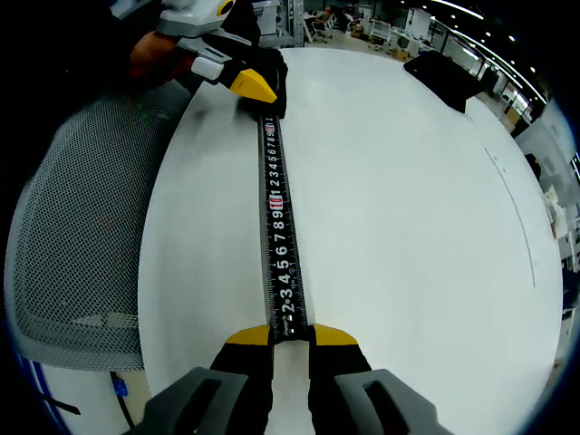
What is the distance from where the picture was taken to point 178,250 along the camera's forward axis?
15.0 centimetres

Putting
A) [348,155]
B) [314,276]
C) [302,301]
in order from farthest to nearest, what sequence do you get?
[348,155]
[314,276]
[302,301]

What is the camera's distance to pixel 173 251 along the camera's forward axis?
150 mm

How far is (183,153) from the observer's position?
0.644 ft

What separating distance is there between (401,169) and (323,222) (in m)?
0.111

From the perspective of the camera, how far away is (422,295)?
0.130 meters

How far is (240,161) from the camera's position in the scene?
7.22 inches

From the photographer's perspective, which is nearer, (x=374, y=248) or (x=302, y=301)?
(x=302, y=301)

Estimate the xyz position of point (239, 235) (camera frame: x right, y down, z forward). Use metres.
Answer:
(-0.043, 0.005, 0.154)

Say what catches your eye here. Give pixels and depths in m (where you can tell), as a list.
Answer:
- case (280,90): 0.180 m
- blade (275,207): 0.146 m
- grey mesh chair (77,227)

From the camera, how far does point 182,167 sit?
0.613 ft

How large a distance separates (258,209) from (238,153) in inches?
2.96

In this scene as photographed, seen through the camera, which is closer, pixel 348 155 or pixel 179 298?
pixel 179 298

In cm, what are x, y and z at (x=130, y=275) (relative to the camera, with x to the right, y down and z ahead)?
(-17.1, 4.8, 14.6)

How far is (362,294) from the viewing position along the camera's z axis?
0.134 metres

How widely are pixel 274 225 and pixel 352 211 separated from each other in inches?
2.75

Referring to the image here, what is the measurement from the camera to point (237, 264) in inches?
5.71

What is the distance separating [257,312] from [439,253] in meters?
0.170
